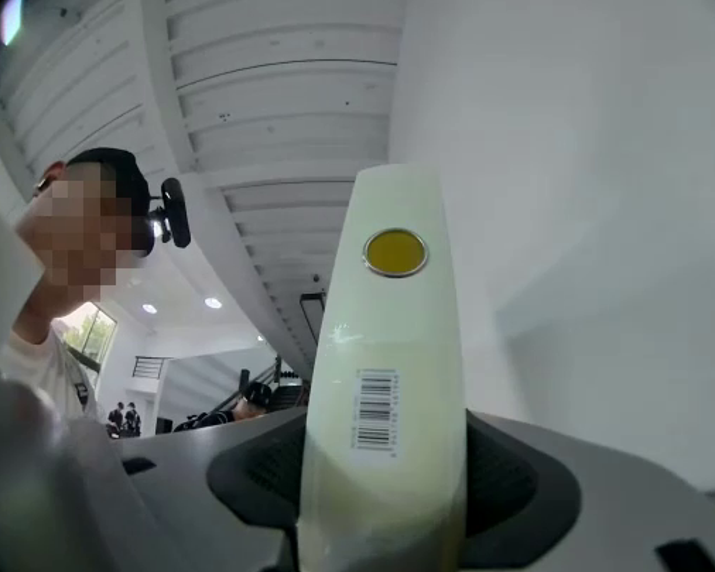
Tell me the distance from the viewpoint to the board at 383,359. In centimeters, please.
8.4 cm from the camera.
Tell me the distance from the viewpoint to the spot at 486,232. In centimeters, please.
31.6 cm from the camera.
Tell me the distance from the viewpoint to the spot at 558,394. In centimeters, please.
15.7 cm from the camera.
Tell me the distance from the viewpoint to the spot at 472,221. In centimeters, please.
35.8 cm from the camera.
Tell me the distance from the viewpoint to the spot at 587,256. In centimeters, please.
13.8 cm from the camera.
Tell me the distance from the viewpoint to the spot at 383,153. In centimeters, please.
122.8 cm from the camera.
